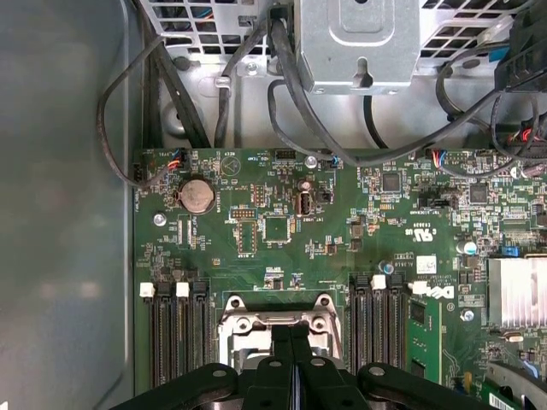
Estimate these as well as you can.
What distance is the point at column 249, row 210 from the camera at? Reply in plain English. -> In camera coordinates, the point at column 249, row 210 has a depth of 0.212 m.
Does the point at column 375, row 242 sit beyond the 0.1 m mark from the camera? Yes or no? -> yes
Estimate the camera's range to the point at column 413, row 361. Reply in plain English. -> The z-distance from the camera to the point at column 413, row 361 is 0.201 m.
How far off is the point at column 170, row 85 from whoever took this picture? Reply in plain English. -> In this image, the depth of the point at column 170, row 85 is roughly 0.219 m.
